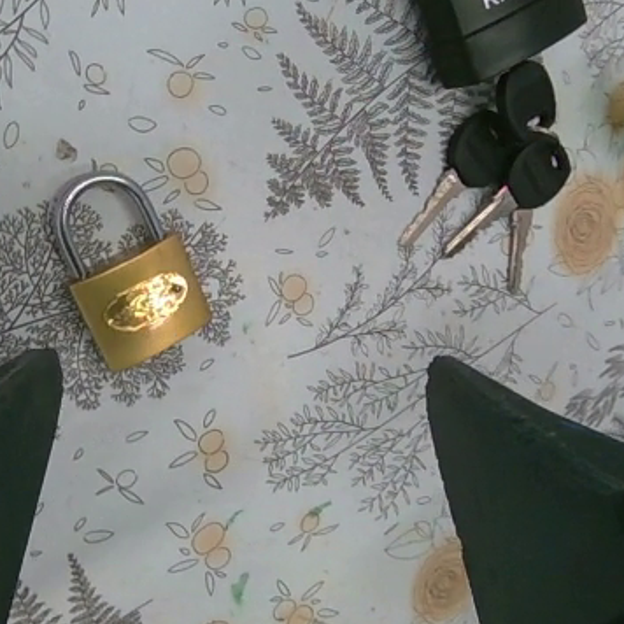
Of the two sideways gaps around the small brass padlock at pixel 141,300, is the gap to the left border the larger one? no
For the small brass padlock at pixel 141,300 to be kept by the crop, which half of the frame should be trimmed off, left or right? right
